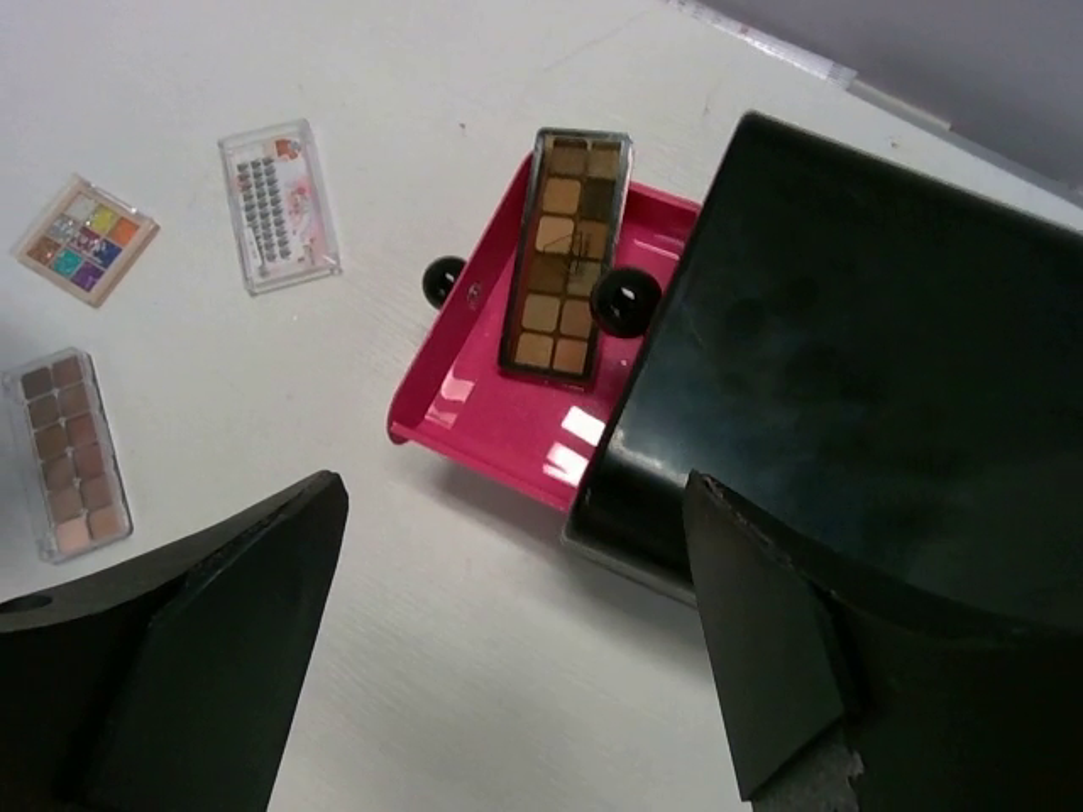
Does a 2.4 cm opening suffice to grasp the brown eyeshadow palette near (581,170) across its width?
A) No
B) Yes
A
Checking: how far is the brown eyeshadow palette near (581,170) from my camera right now?
A) 35 cm
B) 50 cm
A
From end to end, how long is the brown eyeshadow palette near (581,170)?
A) 13 cm
B) 7 cm
A
